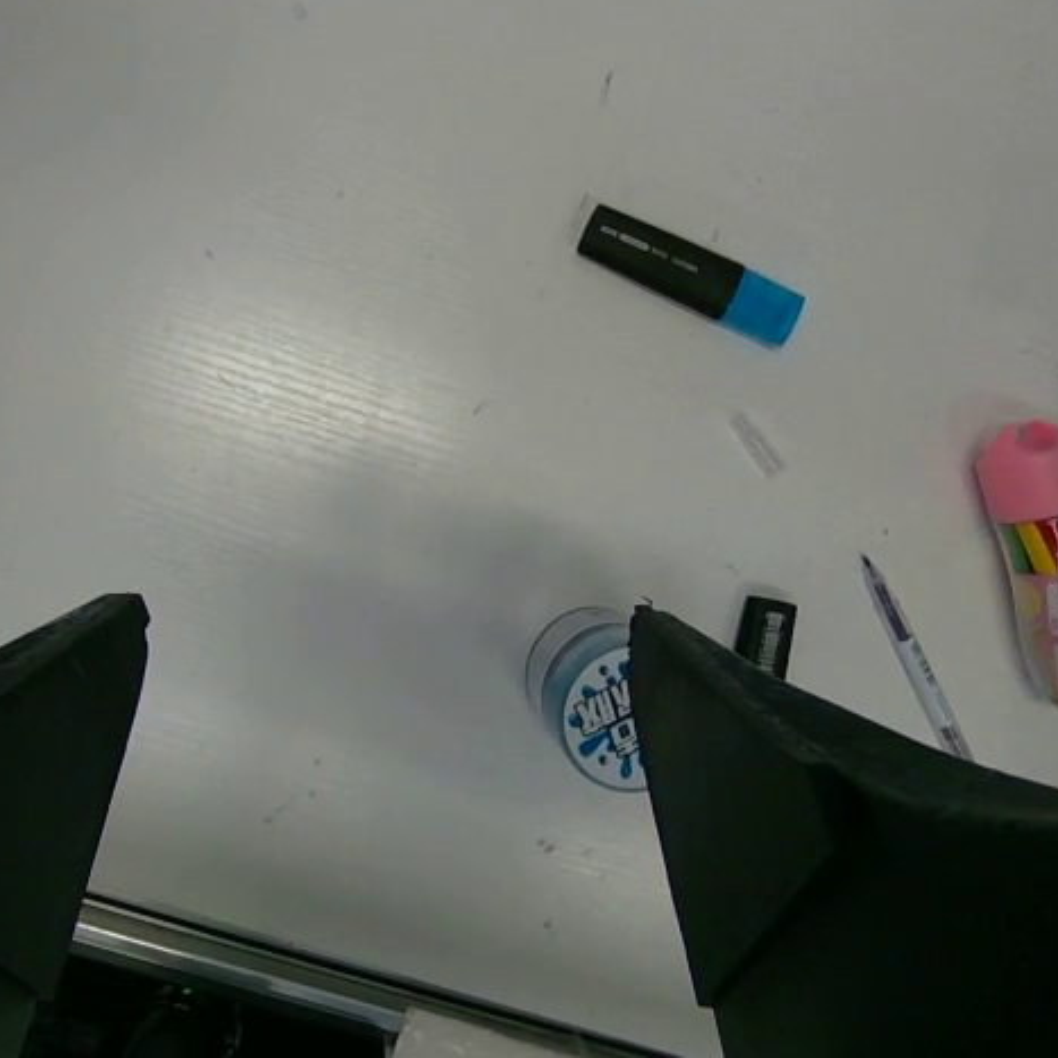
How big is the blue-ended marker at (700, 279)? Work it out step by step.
Real span ≈ 10.5 cm
Endpoints: (589, 224), (794, 326)
Span in the image = sqrt((794 - 589)^2 + (326 - 224)^2) = 229 px
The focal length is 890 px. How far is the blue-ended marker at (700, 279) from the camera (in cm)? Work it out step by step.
Depth = focal length * real span / span in the image = 890 * 10.5 / 229 = 40.8 cm
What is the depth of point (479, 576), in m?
0.419
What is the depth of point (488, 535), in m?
0.418
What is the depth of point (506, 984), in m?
0.434
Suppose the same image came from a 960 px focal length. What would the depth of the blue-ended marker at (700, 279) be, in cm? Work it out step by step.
Depth = focal length * real span / span in the image = 960 * 10.5 / 229 = 44.0 cm
